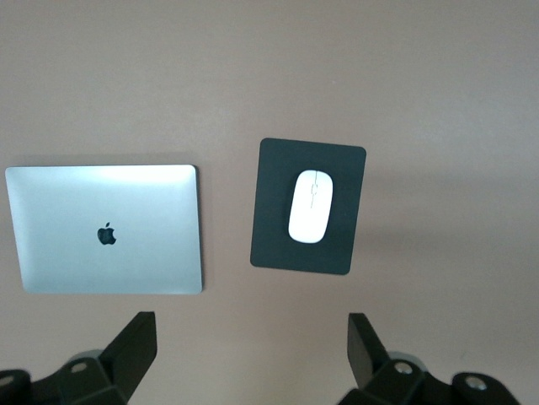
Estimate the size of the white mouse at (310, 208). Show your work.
Actual size ≈ 11.3 cm
Opposite edges: (304, 242), (317, 170)
Size in the image = √((317 - 304)² + (242 - 170)²) = 73 px
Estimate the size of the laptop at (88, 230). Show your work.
Actual size ≈ 30.6 cm
Opposite edges: (14, 231), (198, 229)
Size in the image = √((198 - 14)² + (231 - 229)²) = 184 px
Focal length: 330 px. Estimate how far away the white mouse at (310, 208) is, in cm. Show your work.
Distance from the camera = focal length · actual size / size in the image = 330 · 11.3 / 73 = 51.1 cm
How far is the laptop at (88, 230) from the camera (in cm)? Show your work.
Distance from the camera = focal length · actual size / size in the image = 330 · 30.6 / 184 = 54.9 cm
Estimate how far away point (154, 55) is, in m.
0.486
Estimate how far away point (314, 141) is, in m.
0.503
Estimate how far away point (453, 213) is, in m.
0.518
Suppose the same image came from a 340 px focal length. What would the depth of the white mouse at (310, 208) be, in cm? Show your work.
Distance from the camera = focal length · actual size / size in the image = 340 · 11.3 / 73 = 52.6 cm
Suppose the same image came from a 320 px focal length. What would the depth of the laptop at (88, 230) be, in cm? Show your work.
Distance from the camera = focal length · actual size / size in the image = 320 · 30.6 / 184 = 53.2 cm
